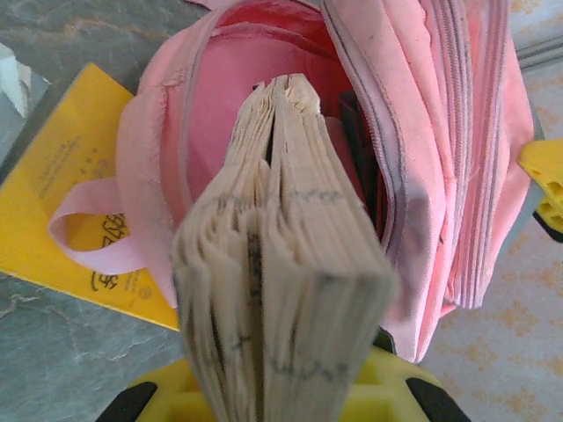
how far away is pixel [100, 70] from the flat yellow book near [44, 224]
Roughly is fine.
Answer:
Roughly 11 cm.
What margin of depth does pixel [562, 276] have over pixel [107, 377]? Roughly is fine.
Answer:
Roughly 34 cm.
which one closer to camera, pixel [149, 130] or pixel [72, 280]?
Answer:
Pixel [149, 130].
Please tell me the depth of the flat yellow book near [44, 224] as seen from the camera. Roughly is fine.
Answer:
Roughly 20 cm.
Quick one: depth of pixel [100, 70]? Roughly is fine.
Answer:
Roughly 23 cm.
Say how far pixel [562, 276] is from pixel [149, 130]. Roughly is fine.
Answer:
Roughly 69 cm.
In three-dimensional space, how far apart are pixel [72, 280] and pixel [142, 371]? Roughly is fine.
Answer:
Roughly 9 cm.
